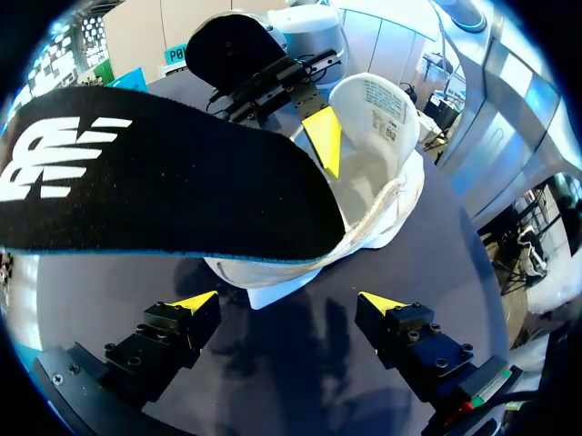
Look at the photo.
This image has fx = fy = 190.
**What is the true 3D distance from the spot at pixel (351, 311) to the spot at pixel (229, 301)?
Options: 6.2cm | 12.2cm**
12.2cm

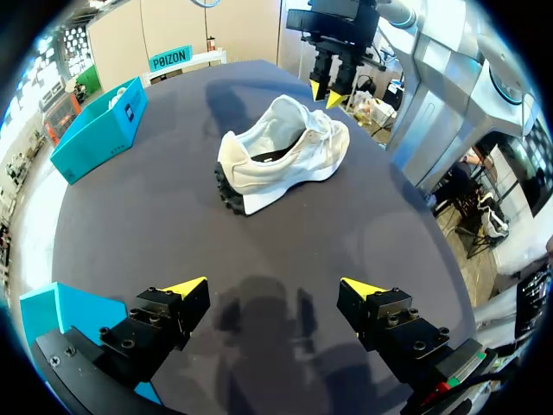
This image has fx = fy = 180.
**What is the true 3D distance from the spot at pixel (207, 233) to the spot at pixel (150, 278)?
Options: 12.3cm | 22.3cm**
12.3cm

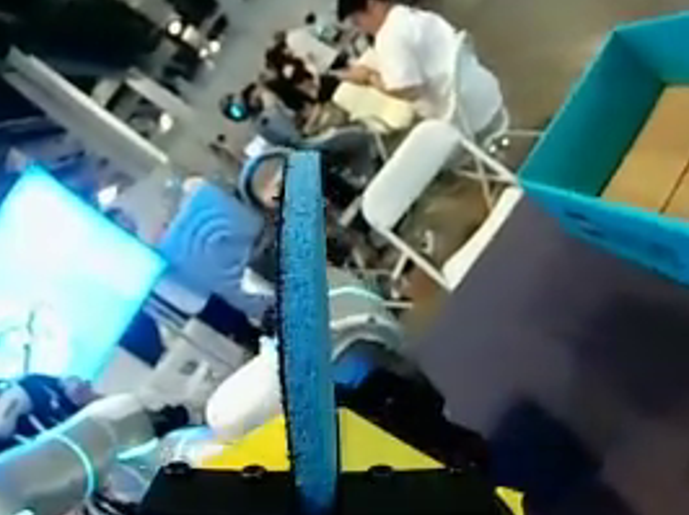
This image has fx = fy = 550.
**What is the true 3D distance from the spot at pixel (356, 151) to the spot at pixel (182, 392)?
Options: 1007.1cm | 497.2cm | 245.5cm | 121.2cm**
245.5cm

